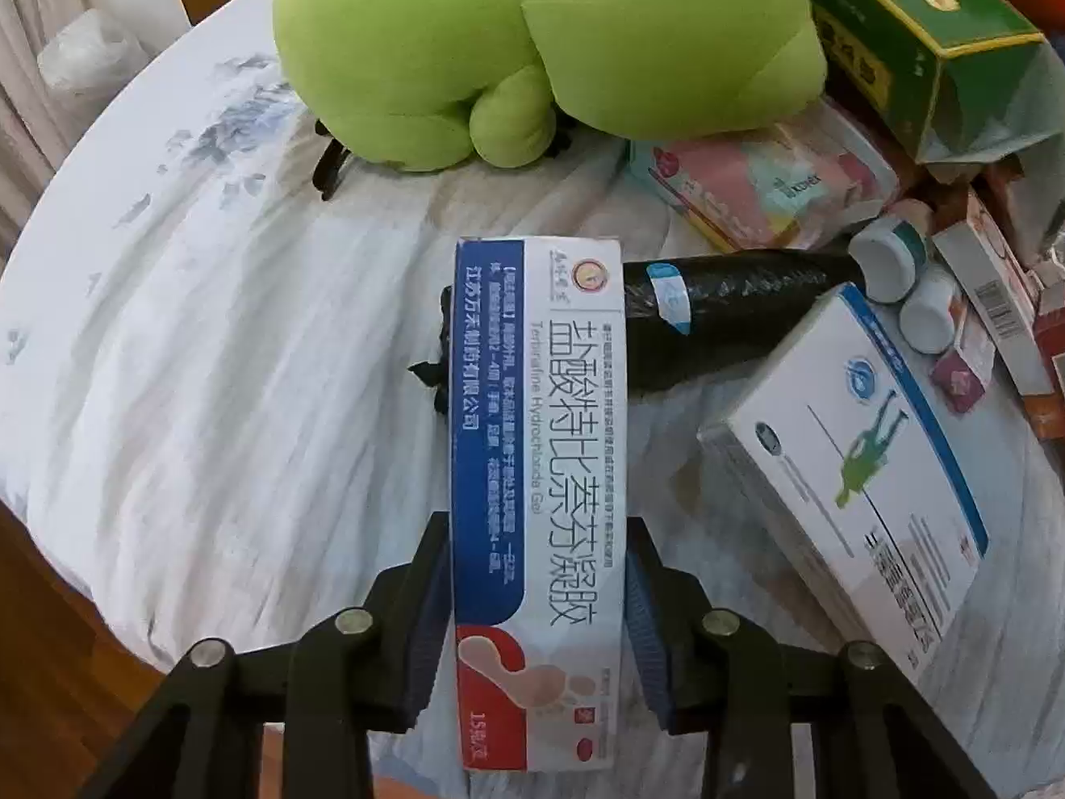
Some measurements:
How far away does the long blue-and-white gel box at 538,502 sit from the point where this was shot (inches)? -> 4.0 in
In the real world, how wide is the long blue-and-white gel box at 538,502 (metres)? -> 0.037 m
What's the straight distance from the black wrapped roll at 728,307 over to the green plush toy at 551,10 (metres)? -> 0.113 m
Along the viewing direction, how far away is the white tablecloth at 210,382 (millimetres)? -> 171 mm
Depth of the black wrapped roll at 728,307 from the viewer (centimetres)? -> 15.2 cm
